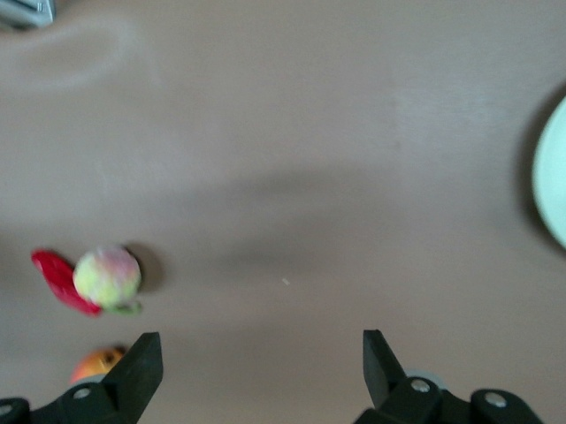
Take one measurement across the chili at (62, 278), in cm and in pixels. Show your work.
Physical size ≈ 11.5 cm
Opposite edges: (43, 249), (86, 314)
Apparent size = √((86 − 43)² + (314 − 249)²) = 78 px
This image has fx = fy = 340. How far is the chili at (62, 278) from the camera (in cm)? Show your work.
Distance = focal length × physical size ÷ apparent size = 340 × 11.5 ÷ 78 = 50.1 cm
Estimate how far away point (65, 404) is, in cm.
9.9
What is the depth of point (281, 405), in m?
0.466
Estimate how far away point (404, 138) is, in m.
0.376
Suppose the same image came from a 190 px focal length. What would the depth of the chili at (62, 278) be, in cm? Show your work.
Distance = focal length × physical size ÷ apparent size = 190 × 11.5 ÷ 78 = 28.0 cm
